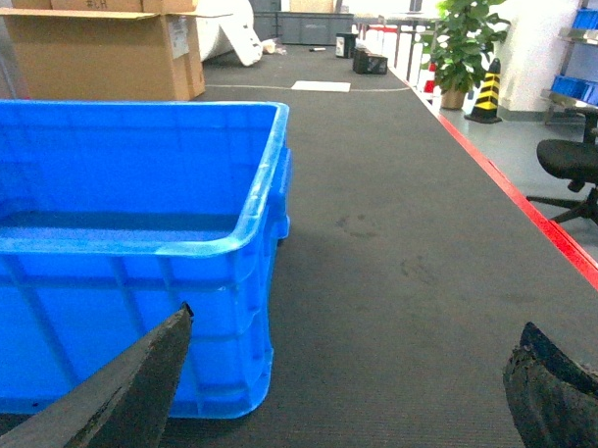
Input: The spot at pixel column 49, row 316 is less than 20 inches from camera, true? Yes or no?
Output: yes
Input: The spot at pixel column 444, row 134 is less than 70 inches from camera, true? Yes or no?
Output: yes
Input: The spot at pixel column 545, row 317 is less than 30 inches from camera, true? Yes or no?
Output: yes
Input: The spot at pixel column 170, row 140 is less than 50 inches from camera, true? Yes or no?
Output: yes
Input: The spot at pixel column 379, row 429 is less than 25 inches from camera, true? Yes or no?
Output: yes
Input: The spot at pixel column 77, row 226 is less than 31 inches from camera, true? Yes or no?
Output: yes
